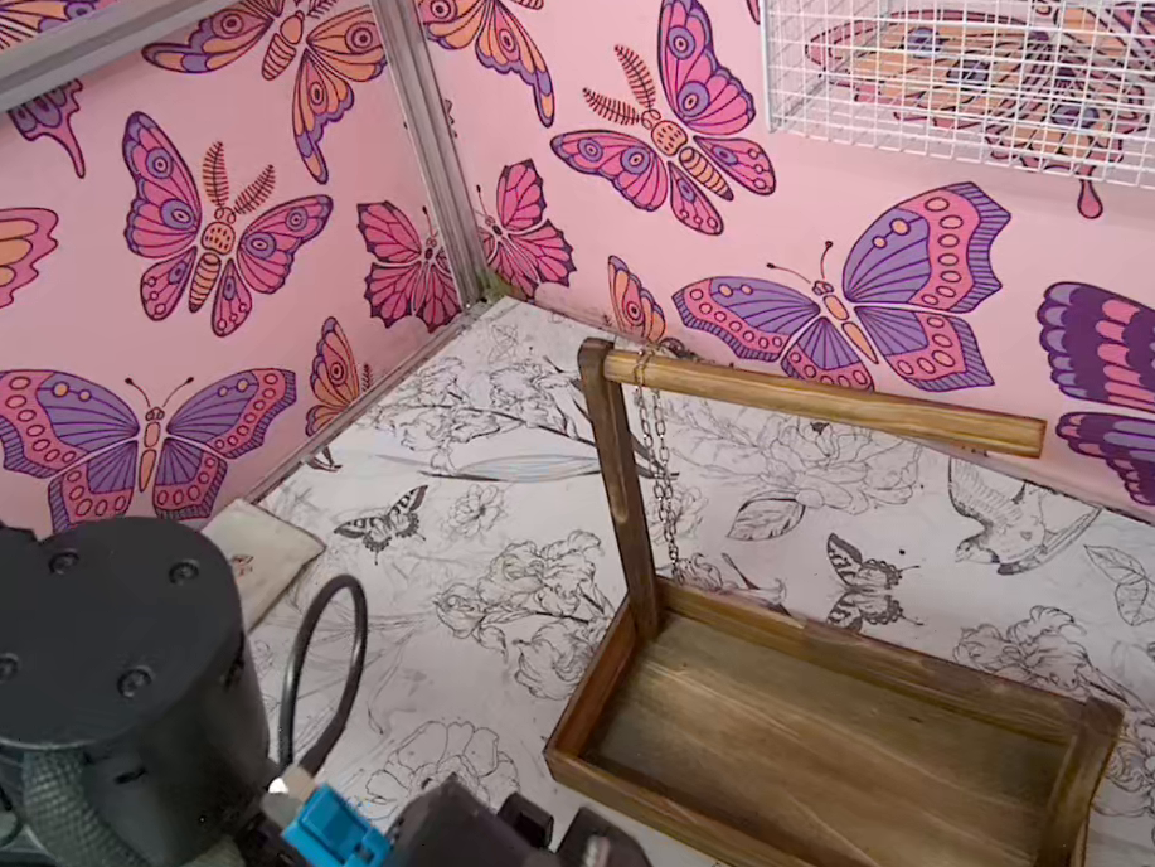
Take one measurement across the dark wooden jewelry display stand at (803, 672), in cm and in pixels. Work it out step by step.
Actual size: about 31.8 cm
Edge pixels: (605, 636), (1117, 731)
Size in pixels = sqrt((1117 - 605)^2 + (731 - 636)^2) = 521 px
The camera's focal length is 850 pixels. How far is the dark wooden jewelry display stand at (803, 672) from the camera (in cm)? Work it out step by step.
Depth = focal length * actual size / size in pixels = 850 * 31.8 / 521 = 51.9 cm
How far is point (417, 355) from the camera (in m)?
1.041
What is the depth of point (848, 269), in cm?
71.4
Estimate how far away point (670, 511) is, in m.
0.718
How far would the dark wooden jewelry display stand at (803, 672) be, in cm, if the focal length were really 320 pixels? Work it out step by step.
Depth = focal length * actual size / size in pixels = 320 * 31.8 / 521 = 19.5 cm
